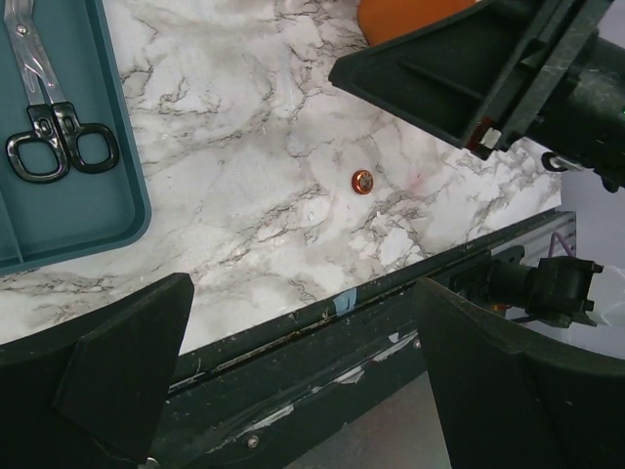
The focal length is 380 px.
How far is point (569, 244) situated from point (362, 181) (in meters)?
0.58

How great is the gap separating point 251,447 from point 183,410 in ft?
0.27

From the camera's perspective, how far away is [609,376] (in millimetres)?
49

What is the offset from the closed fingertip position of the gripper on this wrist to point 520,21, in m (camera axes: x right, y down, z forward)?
(0.097, -0.115, 0.018)

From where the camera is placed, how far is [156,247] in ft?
0.97

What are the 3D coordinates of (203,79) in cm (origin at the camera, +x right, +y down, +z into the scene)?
(-8.9, -12.7, 30.4)

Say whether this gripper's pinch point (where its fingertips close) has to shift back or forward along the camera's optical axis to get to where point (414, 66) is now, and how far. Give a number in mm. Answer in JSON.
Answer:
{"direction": "forward", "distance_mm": 38}

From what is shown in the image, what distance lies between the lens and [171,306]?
13.0cm

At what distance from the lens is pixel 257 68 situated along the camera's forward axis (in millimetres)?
330

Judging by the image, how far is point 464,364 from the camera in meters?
0.10

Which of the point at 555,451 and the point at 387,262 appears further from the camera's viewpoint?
the point at 387,262

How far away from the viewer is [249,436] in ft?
1.17

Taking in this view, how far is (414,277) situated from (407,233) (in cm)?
6.8

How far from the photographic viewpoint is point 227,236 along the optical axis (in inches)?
12.91

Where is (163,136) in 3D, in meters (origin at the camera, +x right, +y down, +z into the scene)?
(-0.115, -0.078, 0.290)

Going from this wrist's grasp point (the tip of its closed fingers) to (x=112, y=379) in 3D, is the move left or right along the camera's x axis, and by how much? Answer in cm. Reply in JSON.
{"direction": "left", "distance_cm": 4.3}

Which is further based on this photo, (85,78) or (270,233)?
(270,233)

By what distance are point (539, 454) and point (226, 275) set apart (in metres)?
0.29

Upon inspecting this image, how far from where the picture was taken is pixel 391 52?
190mm

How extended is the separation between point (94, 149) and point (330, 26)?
9.77 inches

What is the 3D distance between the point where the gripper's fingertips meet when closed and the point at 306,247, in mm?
230

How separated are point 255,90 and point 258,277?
0.544 feet

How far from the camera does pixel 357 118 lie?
40.3 cm

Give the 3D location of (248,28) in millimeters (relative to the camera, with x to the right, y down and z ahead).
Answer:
(-56, -178, 322)

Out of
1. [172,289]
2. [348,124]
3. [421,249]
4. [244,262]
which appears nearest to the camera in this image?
[172,289]

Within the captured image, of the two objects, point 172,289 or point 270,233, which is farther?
point 270,233

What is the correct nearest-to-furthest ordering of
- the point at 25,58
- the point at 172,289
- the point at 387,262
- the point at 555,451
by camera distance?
the point at 555,451 < the point at 172,289 < the point at 25,58 < the point at 387,262
